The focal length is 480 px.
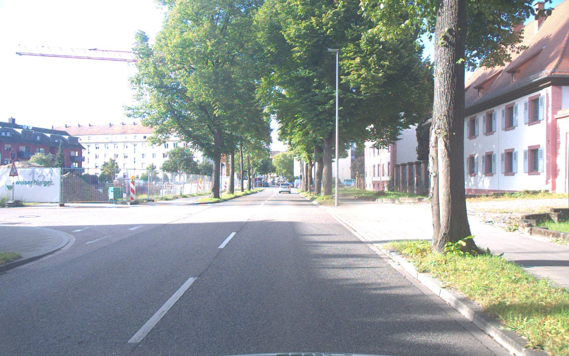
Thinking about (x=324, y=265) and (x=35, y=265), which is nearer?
(x=324, y=265)

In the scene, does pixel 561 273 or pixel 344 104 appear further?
pixel 344 104

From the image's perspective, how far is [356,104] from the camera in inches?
1233

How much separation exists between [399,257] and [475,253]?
150cm

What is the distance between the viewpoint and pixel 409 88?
28283 mm

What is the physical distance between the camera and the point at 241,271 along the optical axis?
25.8 feet

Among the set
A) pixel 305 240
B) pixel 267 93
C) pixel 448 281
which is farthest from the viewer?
pixel 267 93

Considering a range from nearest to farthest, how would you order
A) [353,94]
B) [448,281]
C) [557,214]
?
[448,281]
[557,214]
[353,94]

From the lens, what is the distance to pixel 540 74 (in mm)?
28226

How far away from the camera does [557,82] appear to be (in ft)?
89.6

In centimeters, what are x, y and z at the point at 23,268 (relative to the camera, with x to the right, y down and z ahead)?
(-474, 158, 855)

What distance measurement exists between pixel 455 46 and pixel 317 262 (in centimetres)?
422

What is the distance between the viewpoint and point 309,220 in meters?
16.8

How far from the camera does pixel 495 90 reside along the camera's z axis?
35341 millimetres

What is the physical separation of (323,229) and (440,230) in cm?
590

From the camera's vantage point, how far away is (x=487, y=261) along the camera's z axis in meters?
7.25

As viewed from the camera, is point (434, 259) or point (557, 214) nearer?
point (434, 259)

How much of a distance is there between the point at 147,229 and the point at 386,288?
9693mm

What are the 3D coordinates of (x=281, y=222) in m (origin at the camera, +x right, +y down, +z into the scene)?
(-0.26, 1.51, 16.14)

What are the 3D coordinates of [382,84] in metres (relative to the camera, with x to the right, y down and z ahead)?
(5.66, -5.26, 28.99)

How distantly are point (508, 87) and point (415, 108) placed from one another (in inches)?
272

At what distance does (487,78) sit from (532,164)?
10918 mm

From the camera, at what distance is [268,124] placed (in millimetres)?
62681
